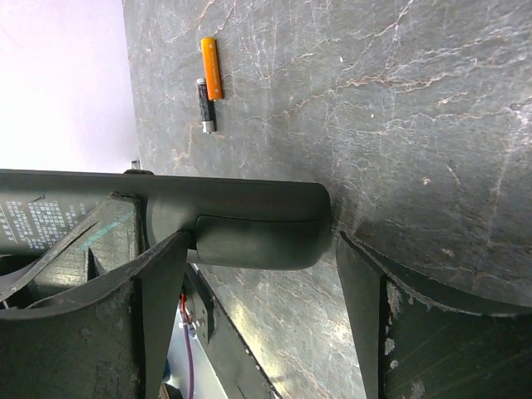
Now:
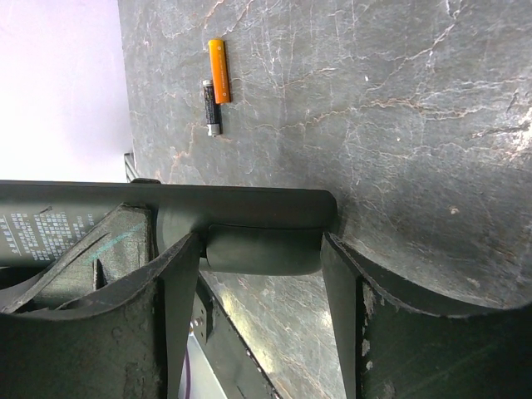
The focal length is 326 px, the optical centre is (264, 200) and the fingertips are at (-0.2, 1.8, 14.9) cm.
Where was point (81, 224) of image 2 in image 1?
[74, 213]
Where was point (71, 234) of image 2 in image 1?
[64, 223]
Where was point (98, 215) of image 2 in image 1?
[90, 204]
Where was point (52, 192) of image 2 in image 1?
[45, 181]
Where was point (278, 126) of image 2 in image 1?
[265, 117]
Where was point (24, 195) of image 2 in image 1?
[18, 184]
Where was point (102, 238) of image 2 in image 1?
[92, 227]
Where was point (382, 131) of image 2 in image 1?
[358, 110]
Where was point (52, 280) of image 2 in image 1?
[45, 268]
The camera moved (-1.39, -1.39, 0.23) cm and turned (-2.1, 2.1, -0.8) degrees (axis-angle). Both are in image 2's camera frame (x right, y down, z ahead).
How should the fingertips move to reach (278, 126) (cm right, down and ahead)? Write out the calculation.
Match in image 1: (265, 117)
Lens distortion: small
With the camera's turn undone = (265, 117) rotated by (2.1, -2.1, 0.8) degrees = (254, 104)
Shift in x = 254 - 278 = -24 px
Pixels from centre = 254 - 264 = -10 px
Depth = (focal length * move right - pixels from centre * move ahead) / shift = (326 * (-1.39) - (-10) * 0.23) / (-24) = (-453.14 - (-2.3)) / (-24) = -450.84 / (-24) = 18.8 cm
Right of the camera = (x - centre x) * depth / focal length = (278 - 264) * 18.8 / 326 = 0.8 cm
Down from the camera = (y - centre y) * depth / focal length = (126 - 200) * 18.8 / 326 = -4.3 cm
Offset = (right, down, depth) - fingertips = (0.8, -4.3, 18.8) - (-0.2, 1.8, 14.9) = (1.0, -6.1, 3.9) cm
Between the fingers? no
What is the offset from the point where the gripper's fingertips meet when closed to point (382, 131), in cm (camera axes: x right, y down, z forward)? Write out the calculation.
Match in image 1: (358, 110)
Lens distortion: small
With the camera's turn undone = (358, 110) rotated by (2.1, -2.1, 0.8) degrees = (347, 99)
Shift in x = 347 - 382 = -35 px
Pixels from centre = 347 - 264 = 83 px
Depth = (focal length * move right - pixels from centre * move ahead) / shift = (326 * (-1.39) - 83 * 0.23) / (-35) = (-453.14 - 19.09) / (-35) = -472.23 / (-35) = 13.5 cm
Right of the camera = (x - centre x) * depth / focal length = (382 - 264) * 13.5 / 326 = 4.9 cm
Down from the camera = (y - centre y) * depth / focal length = (131 - 200) * 13.5 / 326 = -2.9 cm
Offset = (right, down, depth) - fingertips = (4.9, -2.9, 13.5) - (-0.2, 1.8, 14.9) = (5.1, -4.7, -1.4) cm
Between the fingers? no
